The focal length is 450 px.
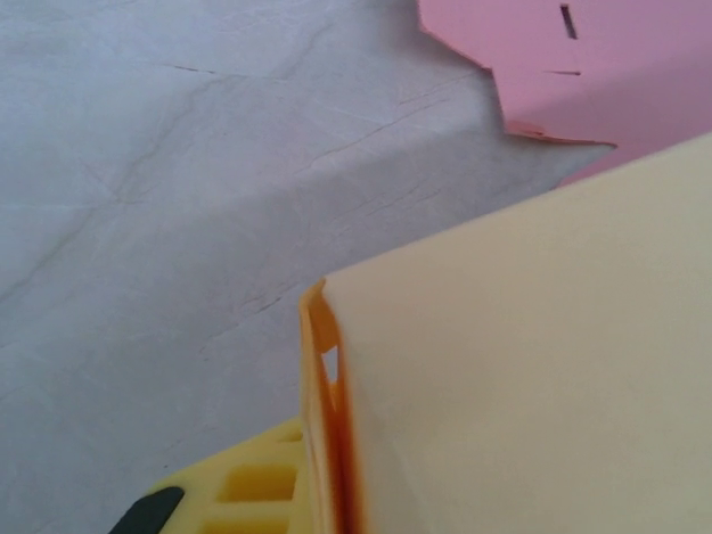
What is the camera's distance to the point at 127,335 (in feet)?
0.48

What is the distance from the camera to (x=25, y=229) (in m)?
0.16

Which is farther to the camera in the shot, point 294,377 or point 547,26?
point 547,26

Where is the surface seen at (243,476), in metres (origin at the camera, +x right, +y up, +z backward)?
(-0.018, -0.033, -0.069)

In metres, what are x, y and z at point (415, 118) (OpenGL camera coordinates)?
(0.025, 0.062, -0.187)

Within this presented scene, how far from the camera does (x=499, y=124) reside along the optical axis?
0.19 m

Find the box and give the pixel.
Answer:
[535, 360]

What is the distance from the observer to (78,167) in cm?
17.0

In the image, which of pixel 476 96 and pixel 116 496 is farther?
pixel 476 96

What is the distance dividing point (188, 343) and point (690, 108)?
0.748ft

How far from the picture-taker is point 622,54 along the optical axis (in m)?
0.21

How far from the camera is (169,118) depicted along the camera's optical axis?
18.1 cm

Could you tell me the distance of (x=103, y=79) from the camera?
0.19 meters

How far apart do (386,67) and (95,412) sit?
0.573 ft

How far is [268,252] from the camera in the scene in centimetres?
16.0

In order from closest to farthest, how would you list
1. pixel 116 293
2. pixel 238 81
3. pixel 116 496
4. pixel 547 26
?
pixel 116 496, pixel 116 293, pixel 238 81, pixel 547 26

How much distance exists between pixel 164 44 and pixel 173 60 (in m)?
0.01

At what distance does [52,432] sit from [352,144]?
0.470 ft
